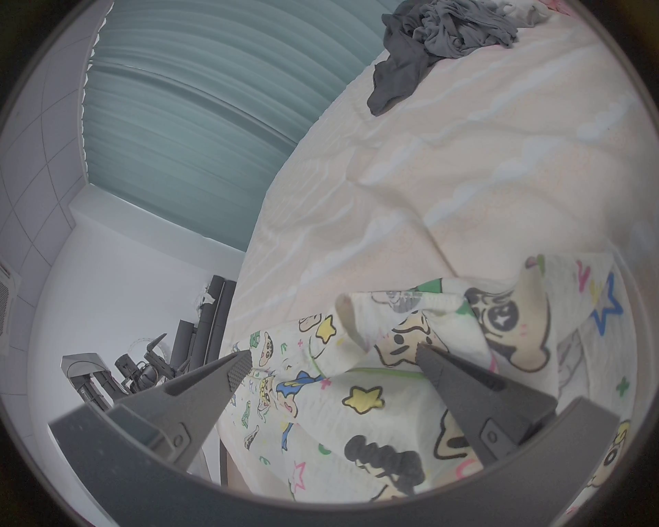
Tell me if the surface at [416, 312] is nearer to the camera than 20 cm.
yes
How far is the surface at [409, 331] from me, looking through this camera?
9.8 cm
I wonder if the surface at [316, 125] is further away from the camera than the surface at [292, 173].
yes
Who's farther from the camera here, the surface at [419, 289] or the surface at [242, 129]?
the surface at [242, 129]
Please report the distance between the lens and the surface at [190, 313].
173.7 cm
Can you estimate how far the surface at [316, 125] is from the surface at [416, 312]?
106.1 cm
